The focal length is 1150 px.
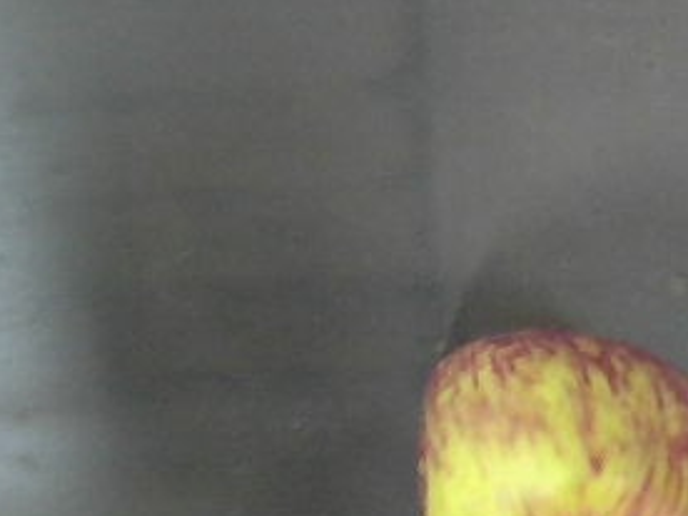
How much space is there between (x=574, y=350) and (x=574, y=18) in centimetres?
7.5

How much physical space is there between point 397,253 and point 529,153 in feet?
0.120

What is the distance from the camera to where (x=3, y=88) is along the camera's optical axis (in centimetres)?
25.3

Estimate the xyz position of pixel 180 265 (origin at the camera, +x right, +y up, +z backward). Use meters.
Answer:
(-0.036, -0.002, -0.260)

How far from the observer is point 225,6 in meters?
0.246

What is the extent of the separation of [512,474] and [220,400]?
86 millimetres

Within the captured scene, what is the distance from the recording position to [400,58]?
24.7cm

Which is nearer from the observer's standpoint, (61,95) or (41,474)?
(61,95)

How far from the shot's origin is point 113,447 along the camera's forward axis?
0.270 metres

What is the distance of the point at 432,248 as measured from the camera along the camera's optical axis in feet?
0.840

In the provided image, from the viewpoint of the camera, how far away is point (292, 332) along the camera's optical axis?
0.859 feet

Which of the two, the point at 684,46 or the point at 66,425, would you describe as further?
the point at 66,425

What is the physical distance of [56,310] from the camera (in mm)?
263

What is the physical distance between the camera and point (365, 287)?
25.9 centimetres

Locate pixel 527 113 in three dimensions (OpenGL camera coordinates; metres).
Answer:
(0.040, 0.031, -0.248)

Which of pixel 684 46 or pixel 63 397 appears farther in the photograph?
pixel 63 397

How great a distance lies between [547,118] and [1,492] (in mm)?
153

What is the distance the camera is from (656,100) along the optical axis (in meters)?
0.246

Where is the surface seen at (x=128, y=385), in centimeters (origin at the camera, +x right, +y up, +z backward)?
(-4.9, -2.9, -26.7)

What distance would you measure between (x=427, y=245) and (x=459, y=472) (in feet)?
0.202

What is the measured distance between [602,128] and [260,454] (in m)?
0.107
